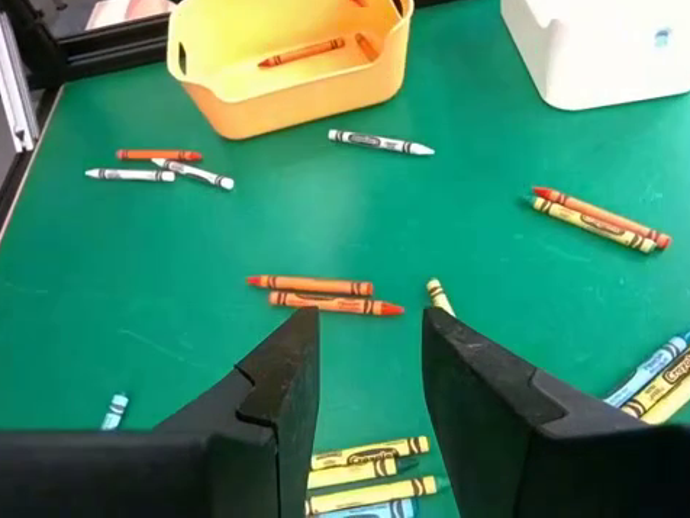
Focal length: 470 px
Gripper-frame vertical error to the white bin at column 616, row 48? up by 0.075 m
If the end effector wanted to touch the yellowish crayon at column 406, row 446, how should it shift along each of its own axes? right by 0.028 m / down by 0.134 m / forward by 0.107 m
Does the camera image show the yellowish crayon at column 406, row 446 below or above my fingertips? below
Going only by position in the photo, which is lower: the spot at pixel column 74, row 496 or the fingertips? the spot at pixel column 74, row 496
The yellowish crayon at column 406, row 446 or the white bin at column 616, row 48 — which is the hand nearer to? the yellowish crayon
